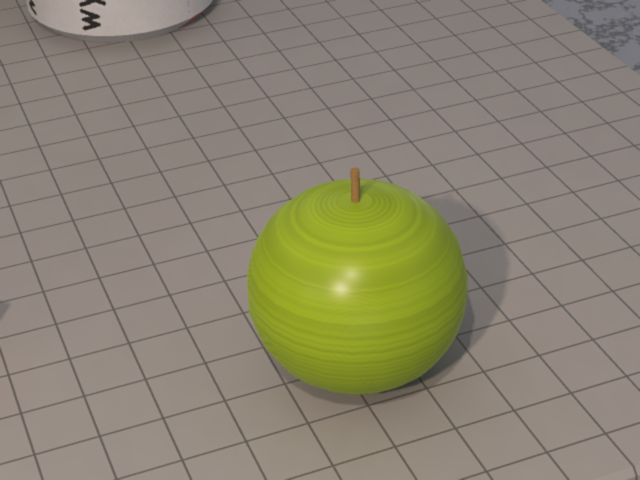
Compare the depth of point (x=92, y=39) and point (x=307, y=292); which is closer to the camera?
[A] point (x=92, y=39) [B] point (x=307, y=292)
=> [B]
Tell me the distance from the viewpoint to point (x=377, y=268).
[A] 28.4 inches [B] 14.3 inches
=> [B]
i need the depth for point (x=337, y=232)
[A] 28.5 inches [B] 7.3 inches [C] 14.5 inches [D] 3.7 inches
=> [C]
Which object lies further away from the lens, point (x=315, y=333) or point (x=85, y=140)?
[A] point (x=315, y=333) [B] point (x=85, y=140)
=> [B]
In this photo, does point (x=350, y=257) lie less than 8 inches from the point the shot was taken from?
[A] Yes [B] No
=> [B]
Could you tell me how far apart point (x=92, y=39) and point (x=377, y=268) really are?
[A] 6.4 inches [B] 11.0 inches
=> [B]
